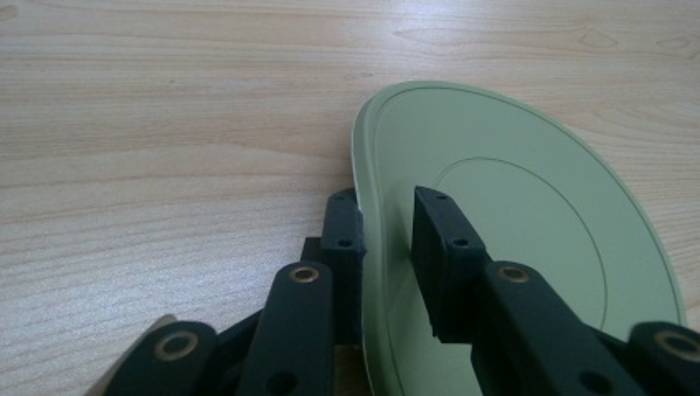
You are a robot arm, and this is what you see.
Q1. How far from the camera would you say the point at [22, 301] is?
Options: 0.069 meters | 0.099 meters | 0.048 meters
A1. 0.099 meters

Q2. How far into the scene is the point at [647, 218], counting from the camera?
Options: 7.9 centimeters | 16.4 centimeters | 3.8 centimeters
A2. 16.4 centimeters

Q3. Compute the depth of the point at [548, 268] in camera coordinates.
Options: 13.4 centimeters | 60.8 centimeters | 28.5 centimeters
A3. 13.4 centimeters

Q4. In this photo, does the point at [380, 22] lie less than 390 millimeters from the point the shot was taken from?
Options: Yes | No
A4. Yes

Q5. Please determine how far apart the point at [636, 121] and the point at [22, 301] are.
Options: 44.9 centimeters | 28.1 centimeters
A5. 28.1 centimeters

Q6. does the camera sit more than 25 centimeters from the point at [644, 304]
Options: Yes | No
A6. No

